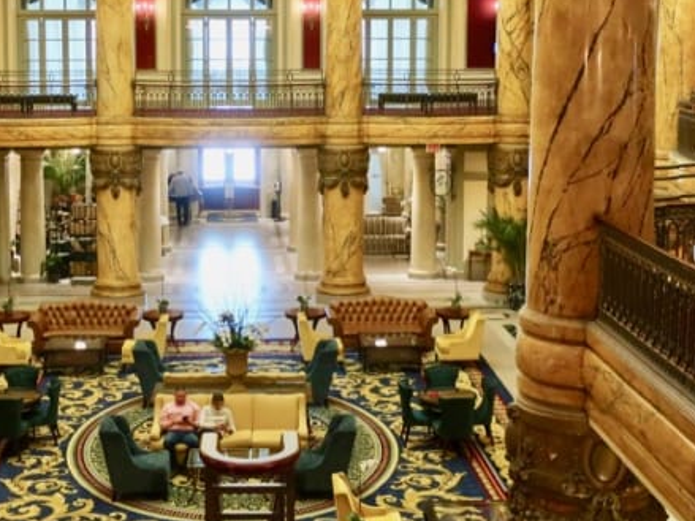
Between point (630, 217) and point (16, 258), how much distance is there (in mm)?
18481

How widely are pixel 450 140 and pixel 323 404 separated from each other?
21.8 ft

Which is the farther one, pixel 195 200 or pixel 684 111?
pixel 195 200

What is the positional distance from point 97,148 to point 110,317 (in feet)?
10.9

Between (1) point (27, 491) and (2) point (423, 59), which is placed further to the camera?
(2) point (423, 59)

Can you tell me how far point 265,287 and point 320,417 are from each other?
23.8 ft

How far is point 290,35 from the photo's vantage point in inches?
881

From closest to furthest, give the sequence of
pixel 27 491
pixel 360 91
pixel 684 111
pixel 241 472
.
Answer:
pixel 241 472 < pixel 27 491 < pixel 684 111 < pixel 360 91

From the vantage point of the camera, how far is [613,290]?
7.41 metres

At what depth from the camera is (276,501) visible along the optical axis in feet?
14.2

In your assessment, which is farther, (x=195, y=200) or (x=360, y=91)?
(x=195, y=200)

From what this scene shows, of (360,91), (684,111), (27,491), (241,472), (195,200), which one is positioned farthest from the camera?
(195,200)

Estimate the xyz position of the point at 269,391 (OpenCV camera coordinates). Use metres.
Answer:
(-0.97, 1.62, 15.37)

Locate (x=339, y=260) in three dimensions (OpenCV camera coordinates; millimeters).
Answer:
(-142, -9, 20639)

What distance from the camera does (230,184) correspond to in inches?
1246

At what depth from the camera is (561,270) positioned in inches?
300

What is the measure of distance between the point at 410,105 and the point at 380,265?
15.3 feet

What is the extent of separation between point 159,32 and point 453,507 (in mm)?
12744

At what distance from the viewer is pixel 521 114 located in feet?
68.3

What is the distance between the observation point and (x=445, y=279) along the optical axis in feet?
76.2

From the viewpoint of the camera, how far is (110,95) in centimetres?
1980

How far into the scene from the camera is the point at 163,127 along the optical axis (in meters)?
20.1

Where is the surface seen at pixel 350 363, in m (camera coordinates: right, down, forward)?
(0.03, 1.47, 17.94)
